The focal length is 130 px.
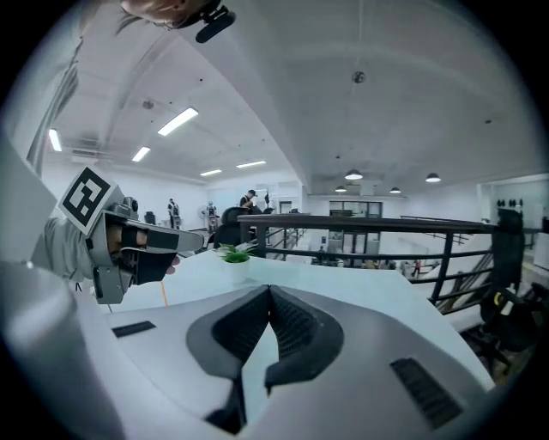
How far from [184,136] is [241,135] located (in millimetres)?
1830

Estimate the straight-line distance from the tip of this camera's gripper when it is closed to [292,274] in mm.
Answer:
511

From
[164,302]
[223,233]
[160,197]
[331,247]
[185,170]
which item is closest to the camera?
[164,302]

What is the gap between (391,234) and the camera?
4.83m

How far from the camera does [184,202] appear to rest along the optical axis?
511.8cm

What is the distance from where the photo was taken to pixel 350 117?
224.2 centimetres

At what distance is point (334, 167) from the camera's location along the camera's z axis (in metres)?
4.75

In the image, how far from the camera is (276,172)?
5.10 m

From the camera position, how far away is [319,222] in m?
0.74

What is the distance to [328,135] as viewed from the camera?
3.04 metres

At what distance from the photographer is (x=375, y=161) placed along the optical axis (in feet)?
12.57

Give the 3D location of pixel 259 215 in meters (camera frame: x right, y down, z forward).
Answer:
(-0.095, -0.051, 0.889)

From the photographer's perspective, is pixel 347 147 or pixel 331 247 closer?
pixel 347 147

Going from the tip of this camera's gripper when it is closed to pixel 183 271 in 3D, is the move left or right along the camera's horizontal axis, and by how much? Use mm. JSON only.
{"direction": "left", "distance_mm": 434}

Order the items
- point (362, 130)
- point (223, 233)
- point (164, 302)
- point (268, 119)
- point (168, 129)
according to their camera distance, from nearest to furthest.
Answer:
point (164, 302)
point (223, 233)
point (268, 119)
point (168, 129)
point (362, 130)

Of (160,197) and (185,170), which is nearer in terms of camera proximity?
(160,197)

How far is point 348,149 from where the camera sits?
3.48 m

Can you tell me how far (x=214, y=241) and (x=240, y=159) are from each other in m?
4.84

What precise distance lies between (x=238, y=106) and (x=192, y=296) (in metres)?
3.71

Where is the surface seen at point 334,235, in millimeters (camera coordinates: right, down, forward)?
(3140, 681, 6282)

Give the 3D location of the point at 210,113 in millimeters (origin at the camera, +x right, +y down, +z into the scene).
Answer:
(-1566, -2744, 2468)

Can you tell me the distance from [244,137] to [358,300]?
4.67 m

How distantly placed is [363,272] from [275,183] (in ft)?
16.23

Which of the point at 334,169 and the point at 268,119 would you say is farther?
the point at 334,169

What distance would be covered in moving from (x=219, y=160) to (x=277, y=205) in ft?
10.44

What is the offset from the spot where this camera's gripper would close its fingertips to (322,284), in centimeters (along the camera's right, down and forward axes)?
(20.6, 19.6, 36.4)

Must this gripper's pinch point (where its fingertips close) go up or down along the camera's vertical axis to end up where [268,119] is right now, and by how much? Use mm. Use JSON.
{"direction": "up", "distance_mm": 1318}
